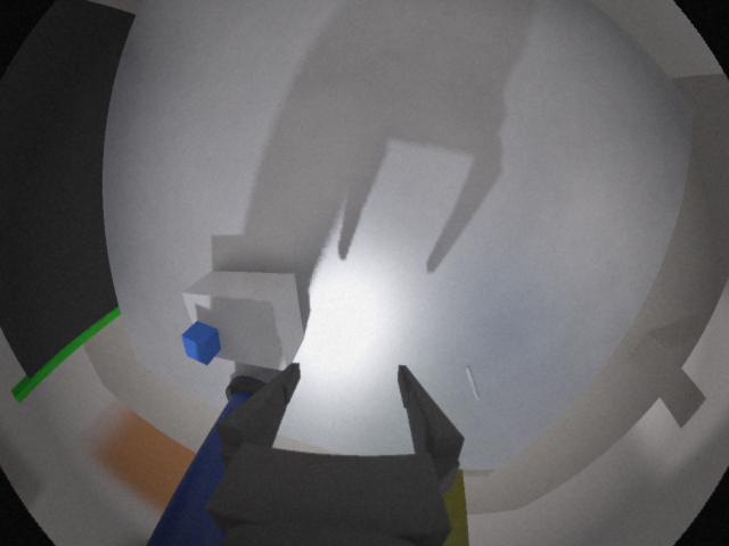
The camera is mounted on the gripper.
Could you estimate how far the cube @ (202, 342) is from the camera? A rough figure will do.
18 centimeters
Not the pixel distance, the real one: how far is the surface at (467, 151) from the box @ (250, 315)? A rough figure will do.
21 centimeters
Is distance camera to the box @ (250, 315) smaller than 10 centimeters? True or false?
false
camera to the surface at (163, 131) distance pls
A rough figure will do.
18 centimeters
